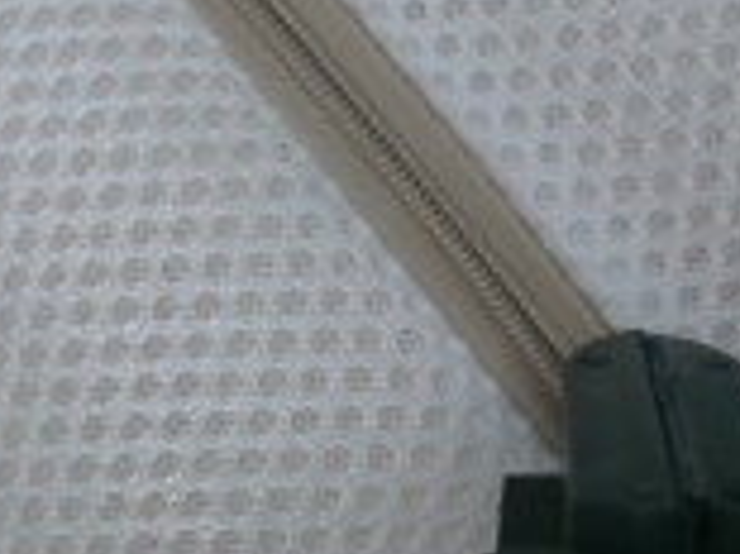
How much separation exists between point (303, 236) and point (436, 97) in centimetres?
2.7

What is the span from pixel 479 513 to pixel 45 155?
71 mm

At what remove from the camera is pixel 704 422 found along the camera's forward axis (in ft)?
0.274

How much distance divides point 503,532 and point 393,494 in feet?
0.059

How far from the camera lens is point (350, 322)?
0.349ft

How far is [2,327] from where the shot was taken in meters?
0.135

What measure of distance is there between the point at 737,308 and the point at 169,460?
61 millimetres

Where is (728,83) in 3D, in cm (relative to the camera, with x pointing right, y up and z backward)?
(4.3, 2.3, -12.0)

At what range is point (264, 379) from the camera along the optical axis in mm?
107

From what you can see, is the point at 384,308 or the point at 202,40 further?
the point at 202,40

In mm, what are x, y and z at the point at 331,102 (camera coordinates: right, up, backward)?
(-4, 20, -126)

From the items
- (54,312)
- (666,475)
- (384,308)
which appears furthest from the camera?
(54,312)

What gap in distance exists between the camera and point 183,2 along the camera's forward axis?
0.453 feet

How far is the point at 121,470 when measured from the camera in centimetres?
11.5

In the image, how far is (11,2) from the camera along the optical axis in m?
0.142

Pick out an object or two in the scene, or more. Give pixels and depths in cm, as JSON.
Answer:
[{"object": "teeth", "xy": [384, 150], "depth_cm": 11.6}]

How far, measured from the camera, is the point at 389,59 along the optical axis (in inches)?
5.16

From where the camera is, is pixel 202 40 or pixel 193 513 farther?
pixel 202 40
